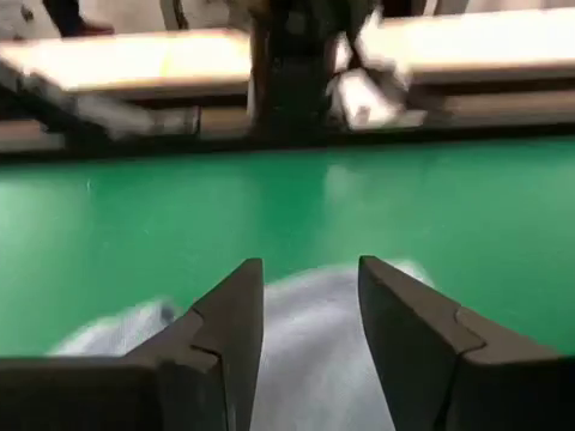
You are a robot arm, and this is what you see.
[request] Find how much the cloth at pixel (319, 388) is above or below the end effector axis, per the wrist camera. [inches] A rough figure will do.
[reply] 3 down
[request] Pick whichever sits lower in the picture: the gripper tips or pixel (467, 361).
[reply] pixel (467, 361)
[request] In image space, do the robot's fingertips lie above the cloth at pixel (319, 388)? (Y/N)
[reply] Y
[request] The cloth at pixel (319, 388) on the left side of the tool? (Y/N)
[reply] N
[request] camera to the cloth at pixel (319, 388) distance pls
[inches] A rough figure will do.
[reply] 7
